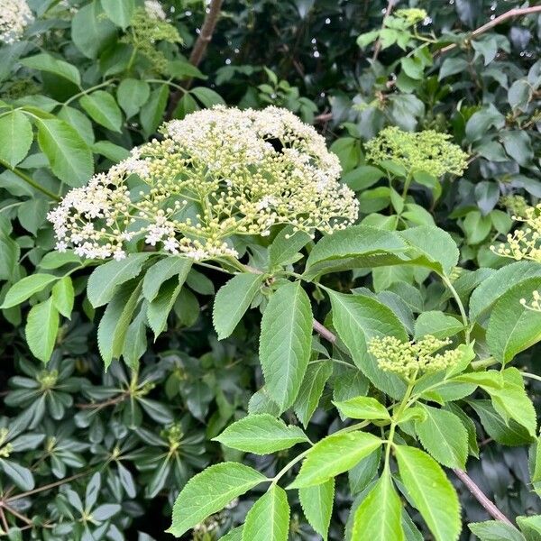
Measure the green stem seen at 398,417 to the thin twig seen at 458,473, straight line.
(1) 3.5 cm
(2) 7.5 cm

2

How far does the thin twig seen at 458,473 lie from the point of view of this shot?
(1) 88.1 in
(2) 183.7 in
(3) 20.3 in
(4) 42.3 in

3

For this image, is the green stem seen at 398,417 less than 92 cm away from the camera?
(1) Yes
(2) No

1

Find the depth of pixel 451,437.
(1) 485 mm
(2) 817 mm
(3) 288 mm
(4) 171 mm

1

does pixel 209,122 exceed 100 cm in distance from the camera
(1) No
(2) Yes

1

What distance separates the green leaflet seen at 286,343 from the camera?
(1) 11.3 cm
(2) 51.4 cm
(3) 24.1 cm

2

